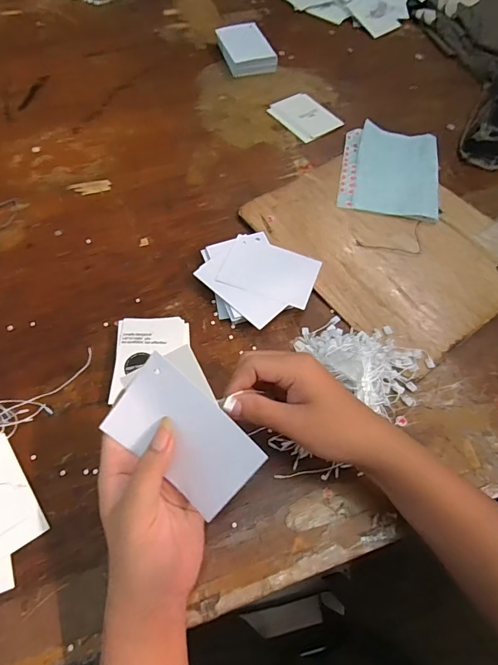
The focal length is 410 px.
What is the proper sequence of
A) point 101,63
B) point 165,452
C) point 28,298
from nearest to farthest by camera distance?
point 165,452, point 28,298, point 101,63

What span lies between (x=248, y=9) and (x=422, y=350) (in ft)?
2.30

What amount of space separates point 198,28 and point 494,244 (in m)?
0.60

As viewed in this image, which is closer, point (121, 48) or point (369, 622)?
point (369, 622)

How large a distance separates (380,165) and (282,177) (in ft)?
0.43

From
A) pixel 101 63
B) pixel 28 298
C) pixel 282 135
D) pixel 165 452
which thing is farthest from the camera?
pixel 101 63

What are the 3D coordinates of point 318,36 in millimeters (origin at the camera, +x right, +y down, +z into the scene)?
(123, -519, 724)

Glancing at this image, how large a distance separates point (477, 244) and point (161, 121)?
0.45 meters

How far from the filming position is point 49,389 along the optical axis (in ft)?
1.29

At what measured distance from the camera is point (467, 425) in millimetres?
387

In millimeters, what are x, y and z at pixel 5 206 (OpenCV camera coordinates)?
(-301, -156, 509)

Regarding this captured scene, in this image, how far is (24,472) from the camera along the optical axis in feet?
1.15

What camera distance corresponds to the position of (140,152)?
1.834 feet

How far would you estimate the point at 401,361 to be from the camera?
1.354 ft

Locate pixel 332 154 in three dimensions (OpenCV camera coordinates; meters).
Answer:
(0.115, -0.245, 0.568)

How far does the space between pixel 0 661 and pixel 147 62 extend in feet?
2.48

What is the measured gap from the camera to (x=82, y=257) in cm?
47.9

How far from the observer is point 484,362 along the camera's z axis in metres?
0.42

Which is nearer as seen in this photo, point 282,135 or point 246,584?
point 246,584

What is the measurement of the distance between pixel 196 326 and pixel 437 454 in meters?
0.26

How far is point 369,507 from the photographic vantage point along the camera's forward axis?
0.35m

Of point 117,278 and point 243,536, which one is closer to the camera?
point 243,536

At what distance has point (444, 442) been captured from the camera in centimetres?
38.0
